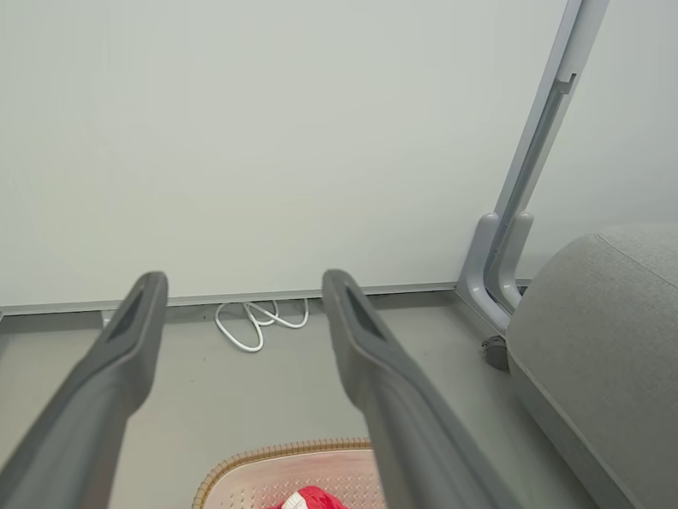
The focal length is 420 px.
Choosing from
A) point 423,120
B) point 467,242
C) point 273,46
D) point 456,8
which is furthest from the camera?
point 467,242

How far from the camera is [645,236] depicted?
60.7 centimetres

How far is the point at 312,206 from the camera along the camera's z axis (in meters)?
0.74

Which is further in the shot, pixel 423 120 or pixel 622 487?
pixel 423 120

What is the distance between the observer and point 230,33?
56.0cm

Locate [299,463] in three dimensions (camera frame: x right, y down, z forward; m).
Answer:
(-0.043, 0.229, 0.456)

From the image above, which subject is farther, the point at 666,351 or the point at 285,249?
the point at 285,249

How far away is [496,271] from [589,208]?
0.22m

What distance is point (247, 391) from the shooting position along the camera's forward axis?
0.70 m

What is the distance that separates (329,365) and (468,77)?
21.44 inches

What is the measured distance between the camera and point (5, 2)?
445 mm

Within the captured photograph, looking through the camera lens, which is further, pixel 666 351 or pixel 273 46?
pixel 273 46

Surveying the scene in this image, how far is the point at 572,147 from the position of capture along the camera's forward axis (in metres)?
0.86

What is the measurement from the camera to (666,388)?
48.8 centimetres

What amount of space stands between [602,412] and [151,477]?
57.8cm

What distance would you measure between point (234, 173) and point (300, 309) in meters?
0.36

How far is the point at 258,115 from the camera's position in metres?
0.63

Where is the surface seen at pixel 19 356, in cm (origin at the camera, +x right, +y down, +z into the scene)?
(-56.6, 18.5, 65.0)

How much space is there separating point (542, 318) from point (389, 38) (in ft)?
1.52

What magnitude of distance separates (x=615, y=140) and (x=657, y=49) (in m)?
0.16

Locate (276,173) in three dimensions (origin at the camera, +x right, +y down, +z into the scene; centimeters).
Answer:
(-10.4, -13.6, 68.9)

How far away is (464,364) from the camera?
852mm

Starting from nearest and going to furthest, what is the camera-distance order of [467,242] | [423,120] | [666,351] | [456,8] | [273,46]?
[666,351] → [273,46] → [456,8] → [423,120] → [467,242]
